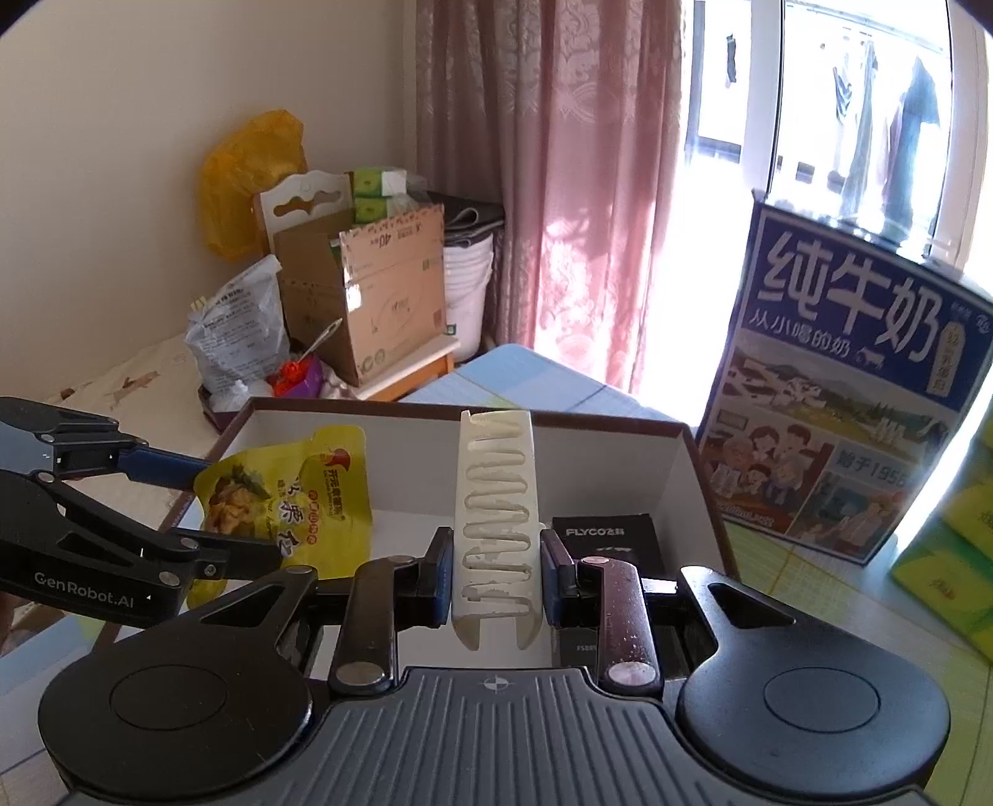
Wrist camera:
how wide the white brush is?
2.4 centimetres
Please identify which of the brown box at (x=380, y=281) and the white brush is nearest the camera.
the white brush
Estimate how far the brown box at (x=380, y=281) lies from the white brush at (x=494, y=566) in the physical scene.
108.0 centimetres
